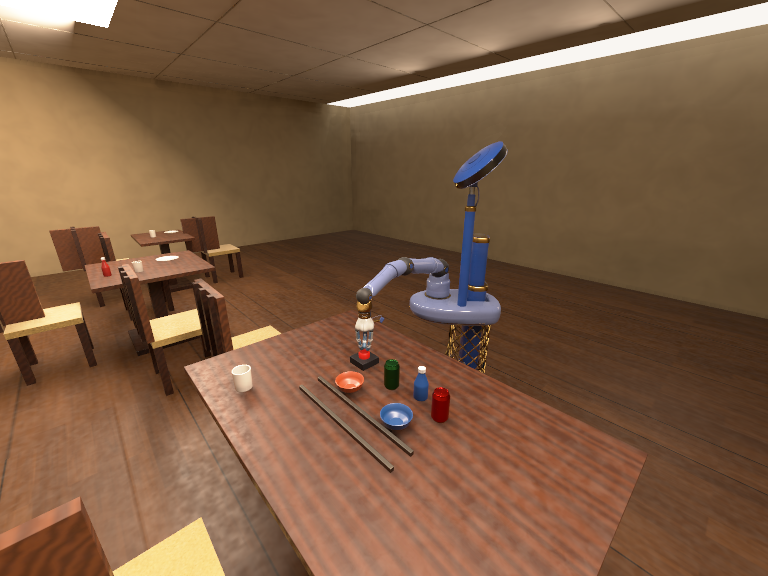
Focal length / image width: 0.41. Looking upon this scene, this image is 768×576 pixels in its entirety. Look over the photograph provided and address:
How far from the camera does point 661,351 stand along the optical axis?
123.58 inches

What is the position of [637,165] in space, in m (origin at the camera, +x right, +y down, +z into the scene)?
(3.328, -1.608, 4.364)

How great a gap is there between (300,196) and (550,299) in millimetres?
5919

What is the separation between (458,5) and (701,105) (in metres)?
3.12

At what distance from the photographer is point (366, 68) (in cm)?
492.7

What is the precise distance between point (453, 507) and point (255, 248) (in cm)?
691.8

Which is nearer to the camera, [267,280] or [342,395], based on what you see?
[342,395]

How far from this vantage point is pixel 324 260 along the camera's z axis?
6.15 metres

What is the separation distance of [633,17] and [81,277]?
778.0 centimetres

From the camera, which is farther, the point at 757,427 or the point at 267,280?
the point at 267,280

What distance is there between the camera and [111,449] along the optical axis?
80.01 inches

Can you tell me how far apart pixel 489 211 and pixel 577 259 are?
1.70m

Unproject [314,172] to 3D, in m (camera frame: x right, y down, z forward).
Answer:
(-1.665, -2.767, 7.962)

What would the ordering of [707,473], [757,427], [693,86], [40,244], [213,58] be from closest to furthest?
[707,473] < [757,427] < [693,86] < [213,58] < [40,244]

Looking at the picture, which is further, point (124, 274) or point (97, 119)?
point (97, 119)

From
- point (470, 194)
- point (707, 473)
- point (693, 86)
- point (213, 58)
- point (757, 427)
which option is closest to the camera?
point (470, 194)

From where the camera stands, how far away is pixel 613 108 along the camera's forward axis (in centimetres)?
441.1

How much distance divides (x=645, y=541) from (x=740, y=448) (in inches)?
44.55

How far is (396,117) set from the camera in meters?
7.15

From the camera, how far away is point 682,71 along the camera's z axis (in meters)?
3.87

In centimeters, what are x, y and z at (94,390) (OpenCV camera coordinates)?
(-223.5, 79.1, 256.6)

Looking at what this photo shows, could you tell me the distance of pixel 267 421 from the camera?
1.23 meters

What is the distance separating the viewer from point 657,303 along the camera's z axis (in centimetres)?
425.0
